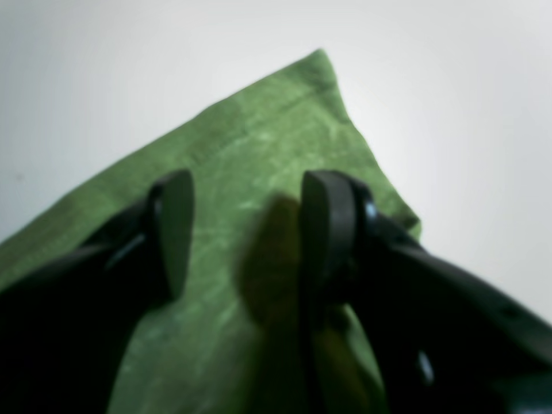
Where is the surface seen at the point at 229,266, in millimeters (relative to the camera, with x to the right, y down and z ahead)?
(-17, 22, 113)

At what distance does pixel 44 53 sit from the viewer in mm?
124

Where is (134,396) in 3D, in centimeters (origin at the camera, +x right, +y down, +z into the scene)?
(-4.6, 6.1, 9.6)

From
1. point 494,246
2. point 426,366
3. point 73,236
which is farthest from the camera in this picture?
point 494,246

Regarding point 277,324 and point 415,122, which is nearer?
point 277,324

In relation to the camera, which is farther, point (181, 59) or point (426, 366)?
point (181, 59)

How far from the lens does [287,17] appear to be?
15.7 centimetres

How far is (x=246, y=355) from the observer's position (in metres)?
0.106

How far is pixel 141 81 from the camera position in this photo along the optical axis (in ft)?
0.430

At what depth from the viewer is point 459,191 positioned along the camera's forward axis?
15.5 cm

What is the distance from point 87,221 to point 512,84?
8.76 inches

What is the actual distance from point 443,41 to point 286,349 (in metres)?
0.177

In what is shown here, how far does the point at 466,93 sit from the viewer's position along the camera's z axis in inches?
6.73

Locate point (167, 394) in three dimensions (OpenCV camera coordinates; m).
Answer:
(-0.036, 0.061, 0.098)

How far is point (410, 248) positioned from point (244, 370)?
0.223 ft

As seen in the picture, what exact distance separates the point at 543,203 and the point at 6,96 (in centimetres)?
24.9

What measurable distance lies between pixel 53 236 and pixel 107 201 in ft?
0.072

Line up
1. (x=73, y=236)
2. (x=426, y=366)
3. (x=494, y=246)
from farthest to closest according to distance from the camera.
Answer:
(x=494, y=246) > (x=73, y=236) > (x=426, y=366)

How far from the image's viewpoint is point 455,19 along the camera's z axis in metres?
0.182

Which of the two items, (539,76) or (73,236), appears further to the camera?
(539,76)

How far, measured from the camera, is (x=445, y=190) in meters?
0.153

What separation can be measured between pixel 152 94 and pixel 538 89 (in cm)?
20.6

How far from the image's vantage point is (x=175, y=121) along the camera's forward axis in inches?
5.13
